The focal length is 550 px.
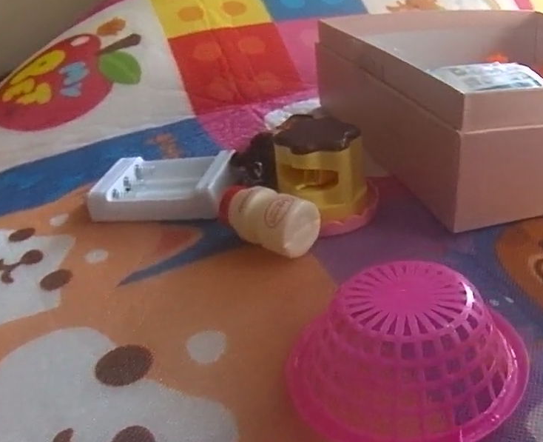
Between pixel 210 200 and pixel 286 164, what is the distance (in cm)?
4.4

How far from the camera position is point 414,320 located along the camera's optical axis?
0.519ft

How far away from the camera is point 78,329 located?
0.727 ft

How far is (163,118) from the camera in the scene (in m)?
0.43

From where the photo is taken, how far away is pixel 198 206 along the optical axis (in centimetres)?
28.1

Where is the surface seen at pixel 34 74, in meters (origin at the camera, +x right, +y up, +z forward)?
(-0.208, 0.137, 0.450)

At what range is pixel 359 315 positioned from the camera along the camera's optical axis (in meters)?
0.16

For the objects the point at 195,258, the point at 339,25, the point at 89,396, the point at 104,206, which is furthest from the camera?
the point at 339,25

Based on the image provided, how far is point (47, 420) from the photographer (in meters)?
0.18

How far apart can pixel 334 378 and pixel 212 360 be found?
54mm

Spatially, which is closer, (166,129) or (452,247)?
(452,247)

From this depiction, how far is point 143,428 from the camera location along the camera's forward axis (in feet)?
0.56

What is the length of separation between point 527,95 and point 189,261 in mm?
172

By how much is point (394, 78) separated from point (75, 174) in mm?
220

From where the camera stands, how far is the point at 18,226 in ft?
1.03

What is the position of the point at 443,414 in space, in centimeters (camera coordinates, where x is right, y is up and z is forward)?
(5.1, -5.6, 15.1)

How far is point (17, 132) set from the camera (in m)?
0.41

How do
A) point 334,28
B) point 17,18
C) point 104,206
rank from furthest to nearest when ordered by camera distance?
point 17,18 > point 334,28 > point 104,206

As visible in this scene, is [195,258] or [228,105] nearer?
[195,258]

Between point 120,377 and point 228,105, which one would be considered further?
point 228,105

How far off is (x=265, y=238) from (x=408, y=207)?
0.08m

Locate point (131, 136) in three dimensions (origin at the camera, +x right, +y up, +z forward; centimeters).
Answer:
(-10.6, 6.7, 41.1)

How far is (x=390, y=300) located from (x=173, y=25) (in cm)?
39.2
